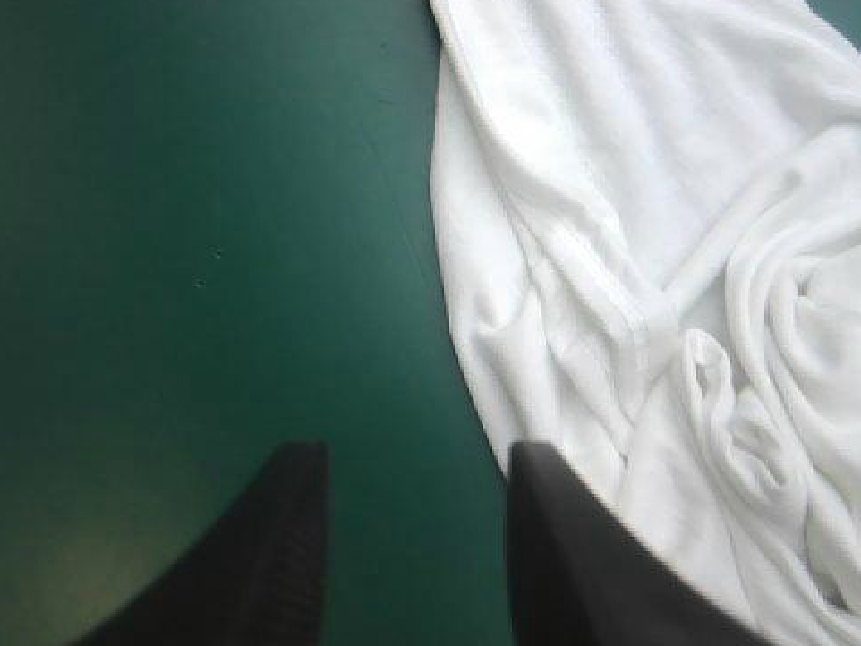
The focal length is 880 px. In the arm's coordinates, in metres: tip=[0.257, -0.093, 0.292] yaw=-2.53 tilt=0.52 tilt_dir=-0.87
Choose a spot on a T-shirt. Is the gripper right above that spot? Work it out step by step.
T-shirt: at (654, 156)
Spot straight below the gripper: (449, 445)
Error right in the picture ~ 0.082 m
Error up in the picture ~ 0.108 m
Picture right, in the arm's axes = (cos(yaw), sin(yaw)) = (cos(-2.53), sin(-2.53)) = (-0.819, -0.574)
Picture up, in the arm's axes = (-sin(yaw), cos(yaw)) = (0.574, -0.819)
Move = error right * picture right + error up * picture up = 0.082 * (-0.819, -0.574) + 0.108 * (0.574, -0.819) = (-0.005, -0.136) m
Target = tip + move = (0.257, -0.093) + (-0.005, -0.136) = (0.252, -0.229) m
Distance to move = sqrt((-0.005)**2 + (-0.136)**2) = 0.136 m
Lined up (within 0.02 m)? 0.136 >= 0.02, so no
